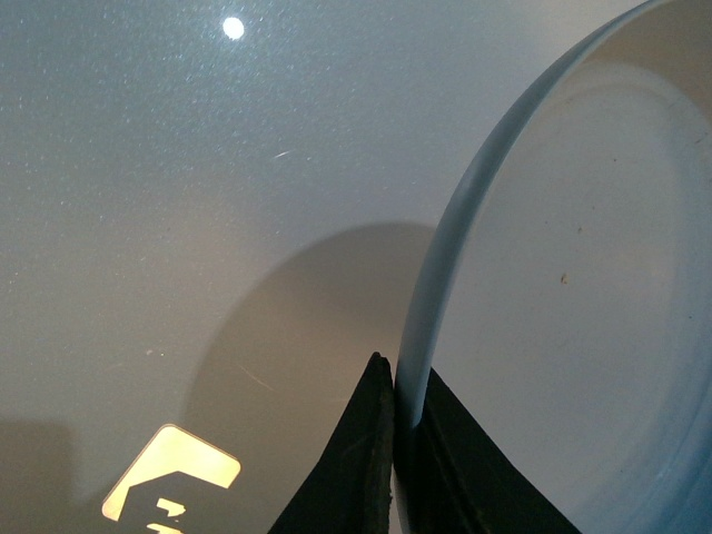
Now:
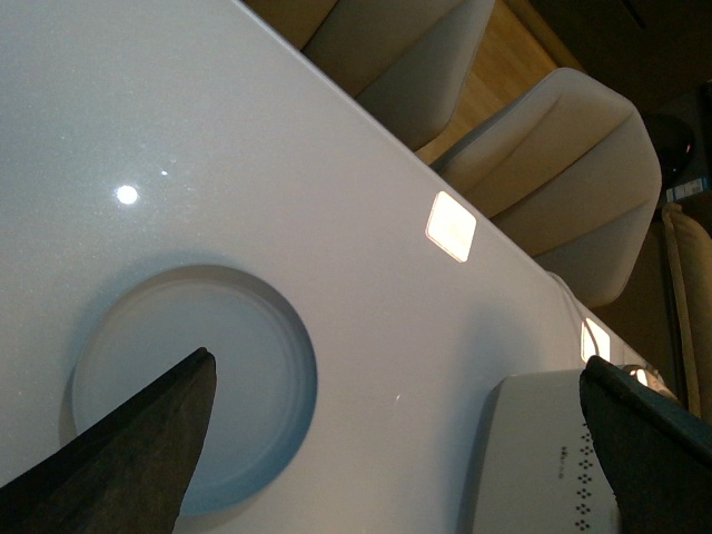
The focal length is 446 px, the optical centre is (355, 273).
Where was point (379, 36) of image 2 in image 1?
out of view
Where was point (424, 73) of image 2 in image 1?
out of view
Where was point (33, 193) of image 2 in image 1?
[136, 26]
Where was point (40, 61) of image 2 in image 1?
out of view
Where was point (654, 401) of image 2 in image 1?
on the gripper
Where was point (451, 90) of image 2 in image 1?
out of view
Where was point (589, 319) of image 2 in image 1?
out of view
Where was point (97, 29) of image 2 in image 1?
out of view
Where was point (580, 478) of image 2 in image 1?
out of view
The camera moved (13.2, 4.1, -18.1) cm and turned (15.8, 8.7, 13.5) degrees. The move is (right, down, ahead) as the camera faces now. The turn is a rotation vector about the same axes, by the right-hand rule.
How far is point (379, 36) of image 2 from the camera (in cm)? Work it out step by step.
Same point in image 1: out of view, so can't triangulate
Depth by eye ~ 67.1 cm
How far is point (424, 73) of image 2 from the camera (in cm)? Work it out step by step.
Same point in image 1: out of view, so can't triangulate
Depth by eye ~ 66.6 cm
